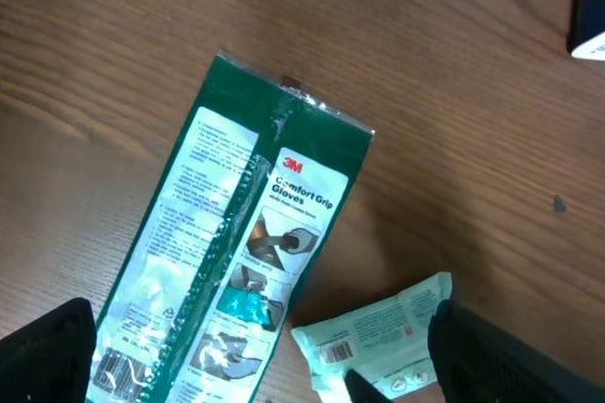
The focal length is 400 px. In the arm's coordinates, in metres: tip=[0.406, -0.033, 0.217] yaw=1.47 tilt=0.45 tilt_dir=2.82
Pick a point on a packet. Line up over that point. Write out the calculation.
Packet: pixel (265, 159)
Where the gripper would land: (229, 219)
Offset right in the picture ≈ 0.027 m
Offset up in the picture ≈ 0.046 m
Picture right, in the arm's axes = (cos(yaw), sin(yaw)) = (cos(1.47), sin(1.47)) = (0.101, 0.995)
Picture up, in the arm's axes = (-sin(yaw), cos(yaw)) = (-0.995, 0.101)
Move = offset right × picture right + offset up × picture up = 0.027 × (0.101, 0.995) + 0.046 × (-0.995, 0.101) = (-0.043, 0.032) m
Goal = tip + move = (0.406, -0.033) + (-0.043, 0.032) = (0.363, -0.001) m
Distance to move = √((-0.043)² + 0.032²) = 0.054 m
Lined up before the move (within 0.02 m)? 0.054 ≥ 0.02, so no
